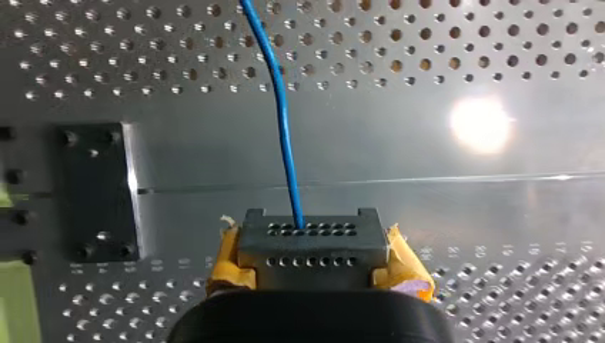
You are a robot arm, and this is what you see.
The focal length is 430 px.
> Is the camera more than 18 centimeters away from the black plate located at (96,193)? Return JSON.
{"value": true}
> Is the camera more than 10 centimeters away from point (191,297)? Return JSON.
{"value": true}
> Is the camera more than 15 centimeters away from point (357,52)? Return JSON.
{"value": true}
